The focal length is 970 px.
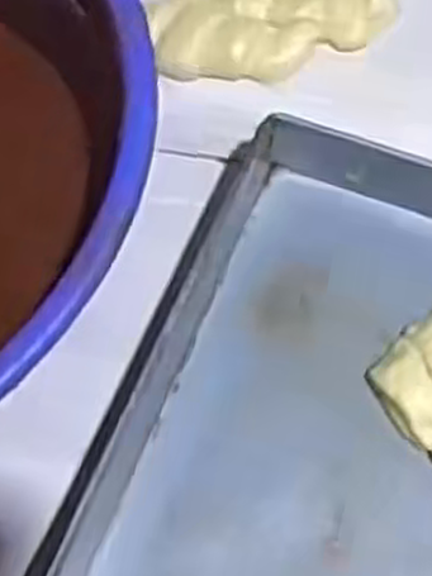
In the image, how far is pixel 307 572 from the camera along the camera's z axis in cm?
54.4

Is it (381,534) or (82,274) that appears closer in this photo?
(82,274)

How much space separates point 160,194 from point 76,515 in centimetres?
20.1

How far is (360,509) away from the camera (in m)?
0.552

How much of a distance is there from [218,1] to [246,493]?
0.339m

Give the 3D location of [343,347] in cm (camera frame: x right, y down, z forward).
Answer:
(7.8, 3.6, 59.3)

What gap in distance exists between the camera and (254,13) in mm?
677

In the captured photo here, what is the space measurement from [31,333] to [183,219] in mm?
198

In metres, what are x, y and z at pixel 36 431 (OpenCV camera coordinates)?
(-0.100, 0.079, 0.573)

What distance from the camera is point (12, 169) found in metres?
0.626

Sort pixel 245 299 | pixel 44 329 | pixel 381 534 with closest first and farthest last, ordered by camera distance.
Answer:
pixel 44 329 → pixel 381 534 → pixel 245 299

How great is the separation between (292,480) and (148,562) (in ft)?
0.290

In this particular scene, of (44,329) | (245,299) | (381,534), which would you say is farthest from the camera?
(245,299)

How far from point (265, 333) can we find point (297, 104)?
17.4 centimetres

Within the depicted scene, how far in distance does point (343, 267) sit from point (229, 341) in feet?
0.294

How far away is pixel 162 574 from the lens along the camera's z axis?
543mm

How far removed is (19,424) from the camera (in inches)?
22.68

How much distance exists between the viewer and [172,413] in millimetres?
577

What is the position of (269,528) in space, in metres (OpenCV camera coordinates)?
(0.030, 0.131, 0.554)

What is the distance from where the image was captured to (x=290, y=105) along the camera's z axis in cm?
66.8

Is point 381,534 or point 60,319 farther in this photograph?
point 381,534

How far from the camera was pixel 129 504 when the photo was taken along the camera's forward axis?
0.556 meters

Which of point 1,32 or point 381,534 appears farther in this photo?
point 1,32
